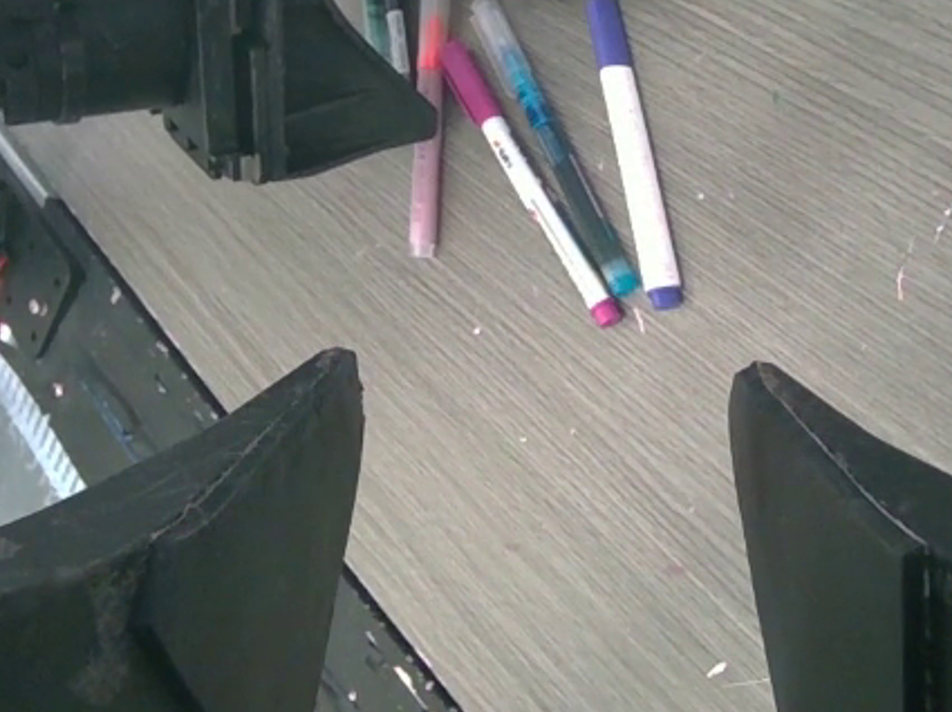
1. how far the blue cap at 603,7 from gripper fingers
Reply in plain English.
24.8 centimetres in a straight line.
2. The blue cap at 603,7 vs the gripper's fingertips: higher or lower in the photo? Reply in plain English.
In the photo, the blue cap at 603,7 appears higher than the gripper's fingertips.
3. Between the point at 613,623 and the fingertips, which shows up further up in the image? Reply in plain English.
The fingertips are further up in the image.
